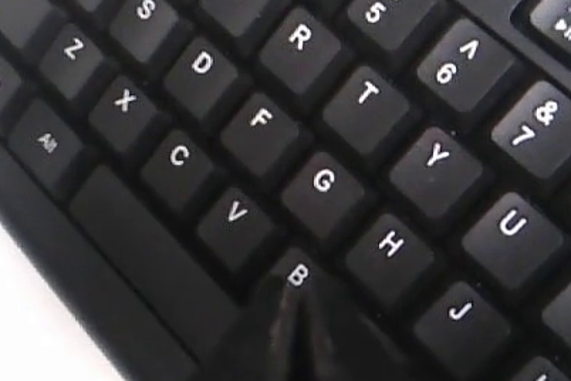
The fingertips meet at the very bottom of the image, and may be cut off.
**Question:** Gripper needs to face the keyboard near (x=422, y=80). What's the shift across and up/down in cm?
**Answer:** 2.5 to the right, 4.1 up

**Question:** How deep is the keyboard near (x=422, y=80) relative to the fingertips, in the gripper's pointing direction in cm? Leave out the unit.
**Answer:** 3.6

